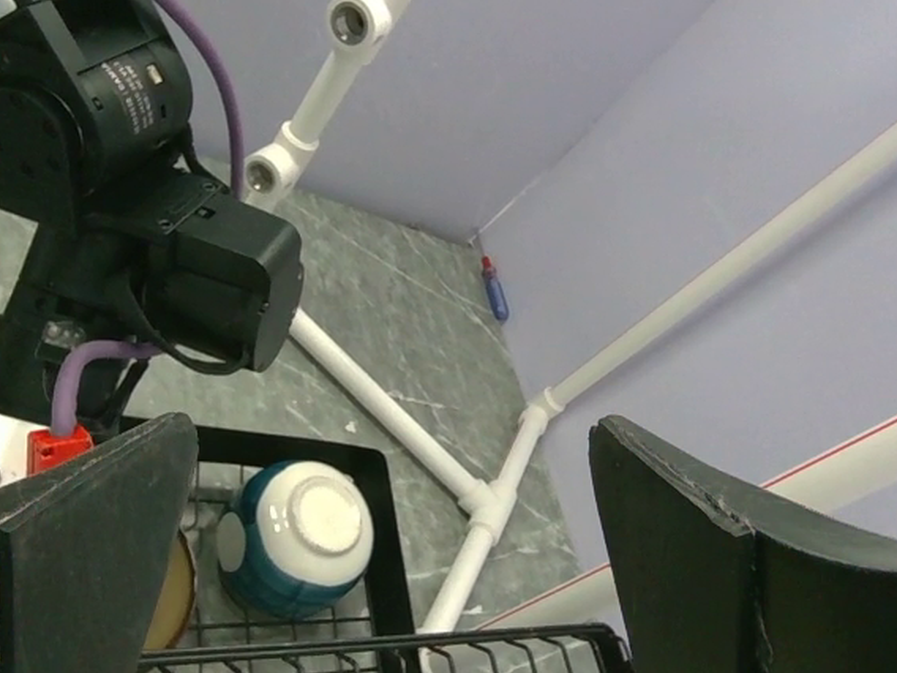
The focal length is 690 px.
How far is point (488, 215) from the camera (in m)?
0.984
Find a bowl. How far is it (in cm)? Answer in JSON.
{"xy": [296, 522], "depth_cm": 47.2}
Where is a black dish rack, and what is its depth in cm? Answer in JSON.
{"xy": [324, 670], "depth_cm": 51.2}
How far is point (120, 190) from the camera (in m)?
0.277
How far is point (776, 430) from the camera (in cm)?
62.9
